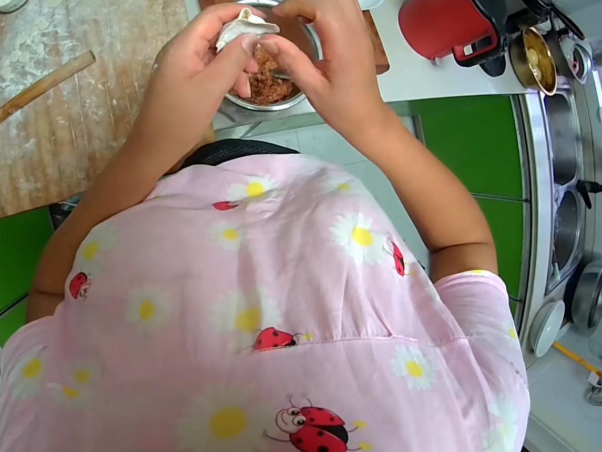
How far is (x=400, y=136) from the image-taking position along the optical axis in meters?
0.28

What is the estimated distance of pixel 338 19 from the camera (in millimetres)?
183

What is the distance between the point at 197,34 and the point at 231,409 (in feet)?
0.77

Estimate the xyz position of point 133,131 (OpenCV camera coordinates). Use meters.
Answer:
(-0.121, -0.071, 0.208)

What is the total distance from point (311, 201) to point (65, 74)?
0.47 metres

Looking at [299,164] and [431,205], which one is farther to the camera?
[299,164]

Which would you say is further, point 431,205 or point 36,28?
point 36,28

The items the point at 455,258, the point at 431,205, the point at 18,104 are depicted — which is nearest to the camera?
the point at 431,205

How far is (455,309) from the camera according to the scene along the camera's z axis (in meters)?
0.26

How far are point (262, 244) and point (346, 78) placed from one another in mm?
144

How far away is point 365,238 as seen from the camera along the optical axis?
0.869 ft

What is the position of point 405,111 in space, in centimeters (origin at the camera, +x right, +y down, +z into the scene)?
(52.0, -51.9, 141.2)

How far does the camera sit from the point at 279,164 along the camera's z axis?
1.145ft

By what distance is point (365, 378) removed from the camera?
173mm

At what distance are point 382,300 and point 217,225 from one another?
14.4 cm

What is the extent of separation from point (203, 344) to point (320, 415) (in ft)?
0.26

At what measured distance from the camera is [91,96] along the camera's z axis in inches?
17.17

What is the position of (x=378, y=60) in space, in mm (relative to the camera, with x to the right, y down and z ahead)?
(175, -323, 578)

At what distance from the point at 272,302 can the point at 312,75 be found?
0.16 m

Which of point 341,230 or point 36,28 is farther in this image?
point 36,28

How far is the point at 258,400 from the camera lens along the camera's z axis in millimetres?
154

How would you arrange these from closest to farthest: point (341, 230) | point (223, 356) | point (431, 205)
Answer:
point (223, 356)
point (341, 230)
point (431, 205)

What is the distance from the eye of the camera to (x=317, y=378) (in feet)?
0.56
